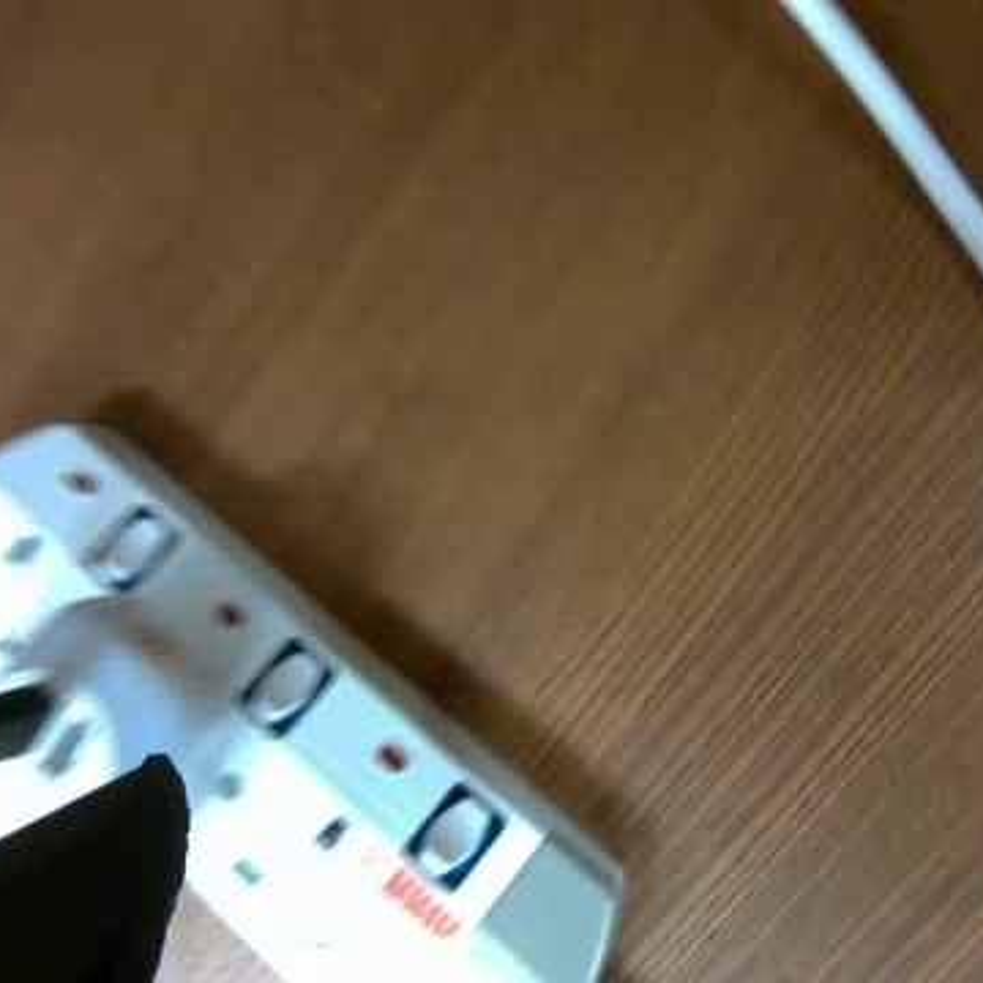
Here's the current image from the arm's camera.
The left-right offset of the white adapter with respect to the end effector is 5 centimeters left.
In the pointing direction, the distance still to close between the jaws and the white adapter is 8 centimeters.
